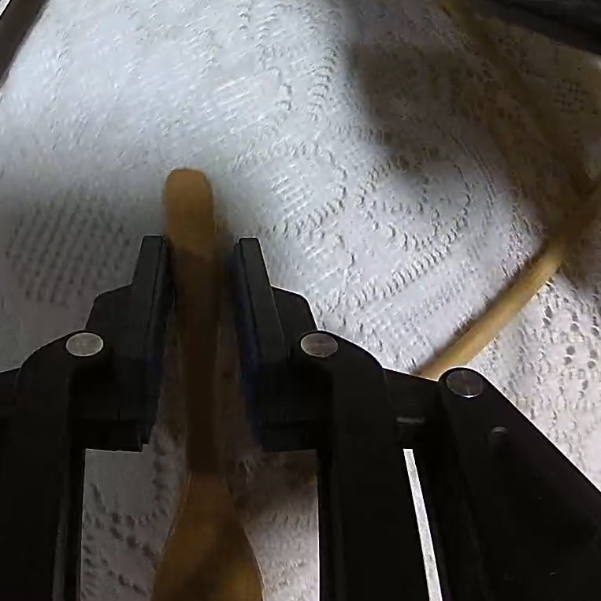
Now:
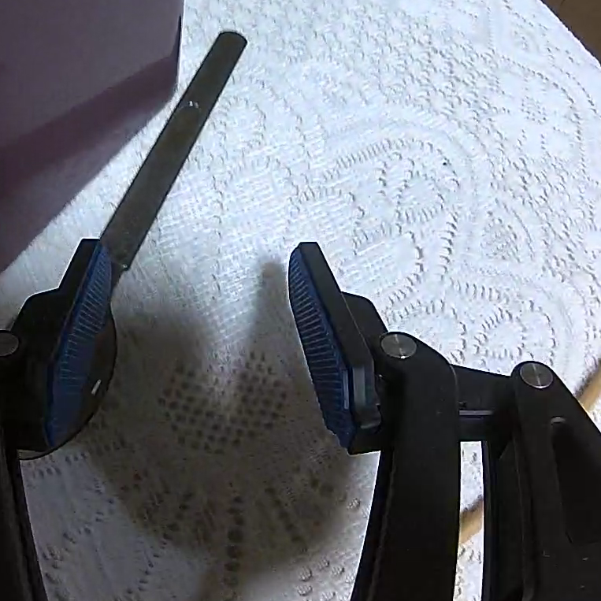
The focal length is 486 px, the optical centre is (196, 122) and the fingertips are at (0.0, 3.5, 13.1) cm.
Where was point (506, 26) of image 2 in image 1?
out of view
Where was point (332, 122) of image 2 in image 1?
out of view
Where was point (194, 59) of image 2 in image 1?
out of view
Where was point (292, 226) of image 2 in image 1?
[142, 67]
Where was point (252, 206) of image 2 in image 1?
[101, 52]
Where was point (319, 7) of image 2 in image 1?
out of view
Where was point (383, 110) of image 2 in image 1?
out of view
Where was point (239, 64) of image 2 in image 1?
out of view
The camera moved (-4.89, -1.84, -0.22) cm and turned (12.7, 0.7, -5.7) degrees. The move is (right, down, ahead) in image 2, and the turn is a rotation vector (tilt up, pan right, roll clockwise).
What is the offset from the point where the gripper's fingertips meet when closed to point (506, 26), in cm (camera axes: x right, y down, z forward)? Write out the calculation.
Match in image 1: out of view, so can't triangulate
Depth ≈ 21.4 cm
Right of the camera ≈ 16.2 cm
Down from the camera ≈ -5.1 cm
Offset = (right, down, depth) - fingertips = (16.2, -5.1, 21.4) - (0.0, 3.5, 13.1) = (16.2, -8.6, 8.3) cm
If I closed now, would that point be between the fingertips? no
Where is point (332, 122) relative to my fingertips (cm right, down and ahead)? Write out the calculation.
Match in image 1: out of view, so can't triangulate
Depth ≈ 17.3 cm
Right of the camera ≈ 5.0 cm
Down from the camera ≈ 0.0 cm
Offset = (right, down, depth) - fingertips = (5.0, 0.0, 17.3) - (0.0, 3.5, 13.1) = (5.0, -3.5, 4.2) cm
If I closed now, would that point be between the fingertips? no
